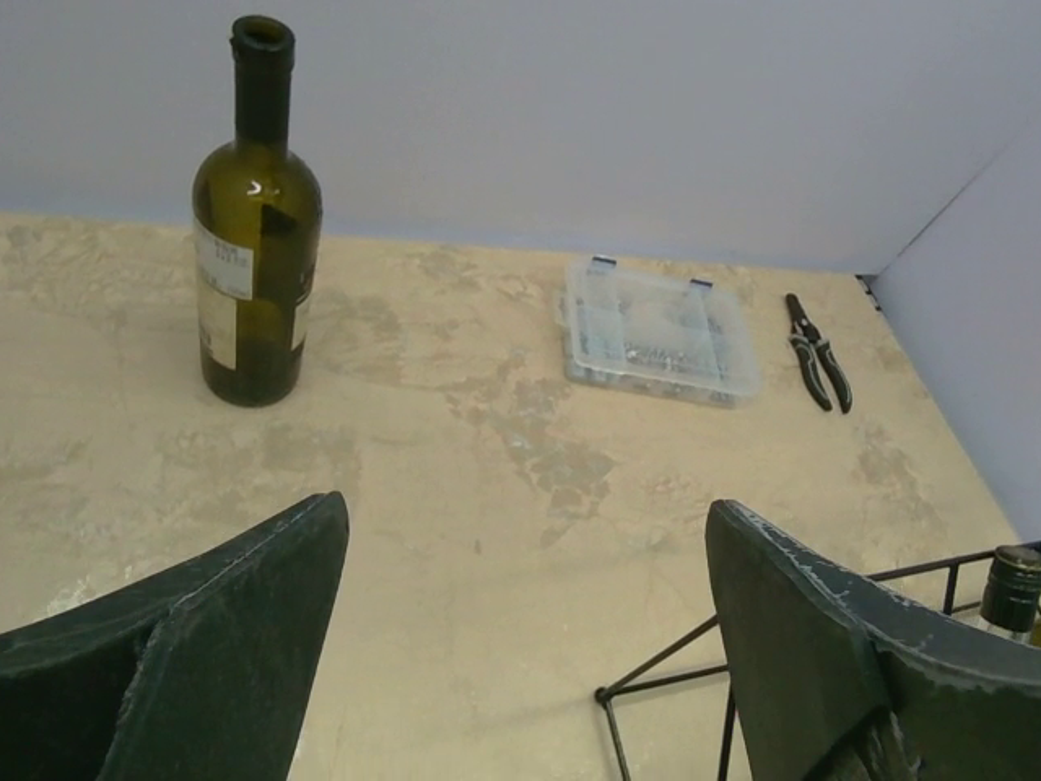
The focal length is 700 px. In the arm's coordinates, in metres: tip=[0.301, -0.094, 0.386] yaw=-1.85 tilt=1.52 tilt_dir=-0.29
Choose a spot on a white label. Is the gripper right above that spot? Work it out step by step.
White label: pixel (223, 259)
Spot straight below the gripper: below the image
Error right in the image ≈ -0.136 m
Error up in the image ≈ 0.254 m
Image right, in the arm's axes = (cos(yaw), sin(yaw)) = (cos(-1.85), sin(-1.85)) = (-0.276, -0.961)
Image up, in the arm's axes = (-sin(yaw), cos(yaw)) = (0.961, -0.276)
Move = error right × image right + error up × image up = -0.136 × (-0.276, -0.961) + 0.254 × (0.961, -0.276) = (0.282, 0.061) m
Target = tip + move = (0.301, -0.094) + (0.282, 0.061) = (0.583, -0.033) m
Length of the move = √(0.282² + 0.061²) = 0.289 m
Lined up (within 0.02 m)? 0.289 ≥ 0.02, so no
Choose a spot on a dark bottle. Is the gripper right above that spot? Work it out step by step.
Dark bottle: pixel (256, 194)
Spot straight below the gripper: below the image
Error right in the image ≈ -0.123 m
Error up in the image ≈ 0.269 m
Image right, in the arm's axes = (cos(yaw), sin(yaw)) = (cos(-1.85), sin(-1.85)) = (-0.276, -0.961)
Image up, in the arm's axes = (-sin(yaw), cos(yaw)) = (0.961, -0.276)
Move = error right × image right + error up × image up = -0.123 × (-0.276, -0.961) + 0.269 × (0.961, -0.276) = (0.292, 0.044) m
Target = tip + move = (0.301, -0.094) + (0.292, 0.044) = (0.593, -0.050) m
Length of the move = √(0.292² + 0.044²) = 0.295 m
Lined up (within 0.02 m)? 0.295 ≥ 0.02, so no
